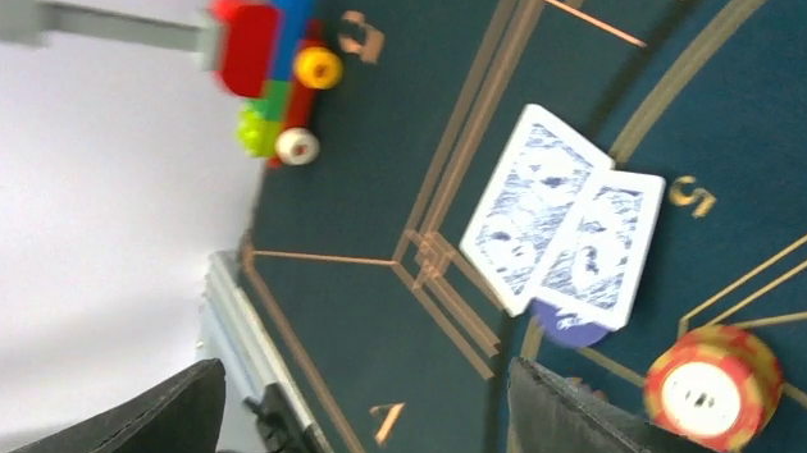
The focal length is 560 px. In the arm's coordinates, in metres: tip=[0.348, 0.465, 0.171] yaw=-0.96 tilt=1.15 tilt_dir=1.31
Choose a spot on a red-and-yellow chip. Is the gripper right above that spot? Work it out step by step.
Red-and-yellow chip: pixel (706, 388)
Where the gripper would land: (655, 357)
Error right in the picture ≈ 0.029 m
Error up in the picture ≈ -0.006 m
Picture right, in the arm's axes = (cos(yaw), sin(yaw)) = (cos(-0.96), sin(-0.96)) = (0.574, -0.819)
Picture up, in the arm's axes = (-sin(yaw), cos(yaw)) = (0.819, 0.574)
Move = error right × picture right + error up × picture up = 0.029 × (0.574, -0.819) + (-0.006) × (0.819, 0.574) = (0.012, -0.027) m
Goal = tip + move = (0.348, 0.465) + (0.012, -0.027) = (0.360, 0.438) m
Distance to move = √(0.012² + (-0.027)²) = 0.030 m
Lined up (within 0.02 m)? 0.030 ≥ 0.02, so no
